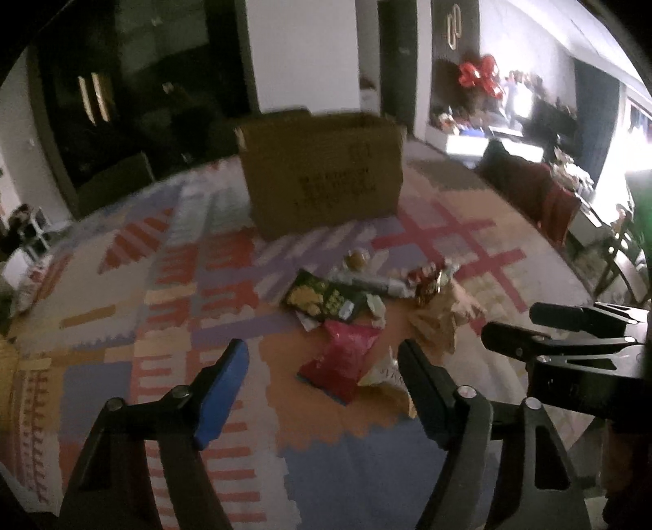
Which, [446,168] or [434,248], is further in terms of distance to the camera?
[446,168]

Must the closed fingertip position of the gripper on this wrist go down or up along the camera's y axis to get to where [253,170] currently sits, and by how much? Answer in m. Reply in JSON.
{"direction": "up", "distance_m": 0.170}

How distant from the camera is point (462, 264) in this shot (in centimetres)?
32.1

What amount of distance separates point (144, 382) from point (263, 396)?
0.518 ft

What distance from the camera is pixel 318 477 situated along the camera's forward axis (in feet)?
0.55

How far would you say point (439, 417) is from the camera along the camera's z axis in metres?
0.07

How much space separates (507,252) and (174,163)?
5.759ft

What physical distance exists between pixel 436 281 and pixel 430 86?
8.614 feet

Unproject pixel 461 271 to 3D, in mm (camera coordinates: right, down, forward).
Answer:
(193, -8, 312)

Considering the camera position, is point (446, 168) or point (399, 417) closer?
point (399, 417)

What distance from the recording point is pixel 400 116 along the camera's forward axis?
2.66 m

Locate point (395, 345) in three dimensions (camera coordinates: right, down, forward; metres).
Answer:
(0.077, 0.072, 0.252)

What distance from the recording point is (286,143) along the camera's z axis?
273mm

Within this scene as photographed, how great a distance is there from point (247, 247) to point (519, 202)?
696mm

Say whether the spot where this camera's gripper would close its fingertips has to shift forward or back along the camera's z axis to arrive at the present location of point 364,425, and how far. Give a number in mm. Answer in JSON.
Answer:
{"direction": "forward", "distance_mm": 69}

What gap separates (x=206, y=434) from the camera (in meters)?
0.06

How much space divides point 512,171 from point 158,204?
0.98m

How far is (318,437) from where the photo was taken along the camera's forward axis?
0.19 metres

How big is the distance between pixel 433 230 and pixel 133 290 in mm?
505

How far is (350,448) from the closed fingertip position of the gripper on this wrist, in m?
0.13

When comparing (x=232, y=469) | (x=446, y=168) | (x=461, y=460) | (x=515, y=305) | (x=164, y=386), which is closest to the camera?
(x=461, y=460)

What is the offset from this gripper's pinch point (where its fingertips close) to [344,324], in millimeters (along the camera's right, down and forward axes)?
(22, 13, 120)

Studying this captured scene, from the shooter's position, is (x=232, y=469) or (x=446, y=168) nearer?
(x=232, y=469)

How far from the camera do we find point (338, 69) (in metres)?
1.07

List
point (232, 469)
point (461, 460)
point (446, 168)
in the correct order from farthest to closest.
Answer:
point (446, 168) > point (232, 469) > point (461, 460)

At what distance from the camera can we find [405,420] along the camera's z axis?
197mm

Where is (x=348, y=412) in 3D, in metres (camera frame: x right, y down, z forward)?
(0.024, 0.126, 0.209)
